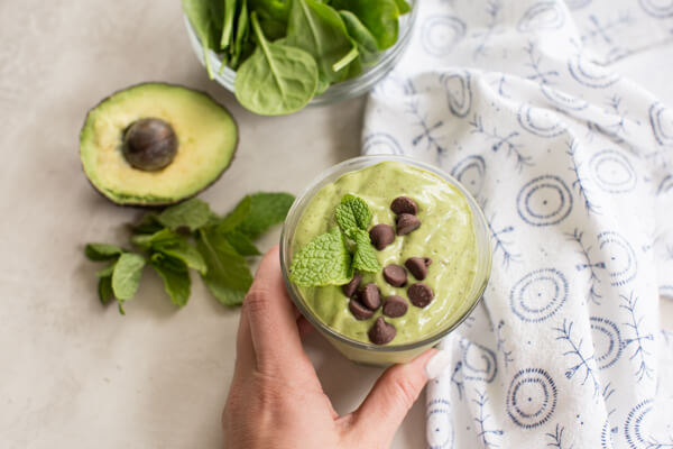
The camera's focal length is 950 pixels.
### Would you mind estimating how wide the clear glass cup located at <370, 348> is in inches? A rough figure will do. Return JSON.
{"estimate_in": 3}

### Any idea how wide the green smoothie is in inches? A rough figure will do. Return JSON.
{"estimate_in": 3}

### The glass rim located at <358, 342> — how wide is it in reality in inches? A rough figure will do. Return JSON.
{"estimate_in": 3}

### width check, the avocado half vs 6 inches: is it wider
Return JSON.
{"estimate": false}

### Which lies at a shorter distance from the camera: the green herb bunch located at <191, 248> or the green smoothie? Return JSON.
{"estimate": "green smoothie"}

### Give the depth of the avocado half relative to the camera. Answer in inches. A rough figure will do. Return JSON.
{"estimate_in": 18}

